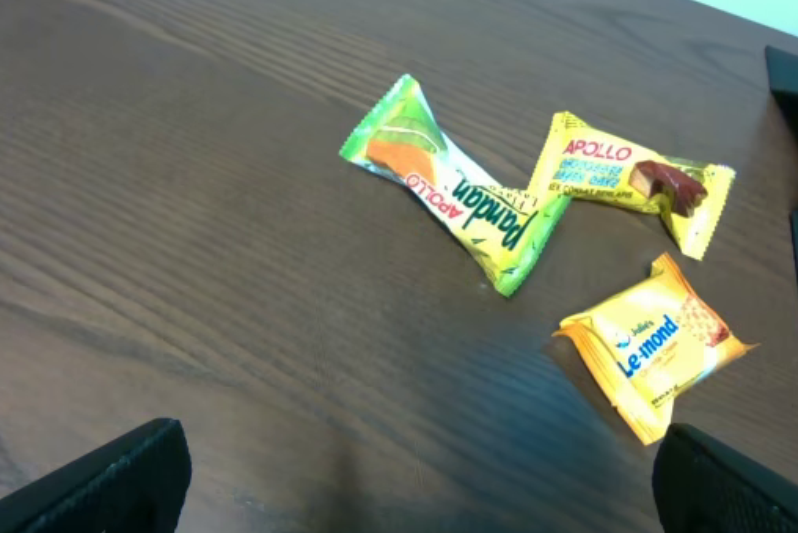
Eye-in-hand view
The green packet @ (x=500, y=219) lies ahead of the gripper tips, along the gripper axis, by sixteen centimetres.
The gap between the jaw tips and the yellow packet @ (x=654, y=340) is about sixteen centimetres.
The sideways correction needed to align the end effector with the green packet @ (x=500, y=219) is four centimetres right.
